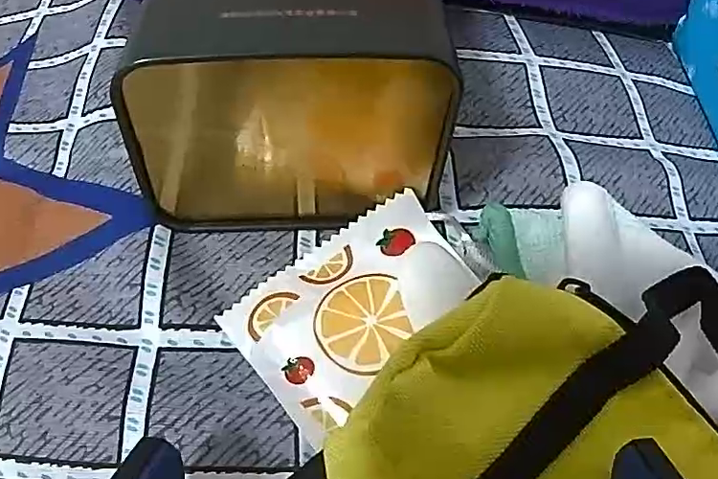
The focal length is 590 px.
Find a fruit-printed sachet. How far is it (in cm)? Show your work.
Pixel: (325, 322)
Edges: (266, 383), (446, 245)
Size in pixels = sqrt((446 - 266)^2 + (383 - 245)^2) = 227 px
Actual size ≈ 6.1 cm
Distance from the camera = focal length * actual size / size in pixels = 590 * 6.1 / 227 = 15.9 cm
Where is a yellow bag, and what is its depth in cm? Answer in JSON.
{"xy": [469, 468], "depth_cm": 10.8}
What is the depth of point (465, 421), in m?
0.109
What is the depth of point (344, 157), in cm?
14.4
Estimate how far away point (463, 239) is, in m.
0.169
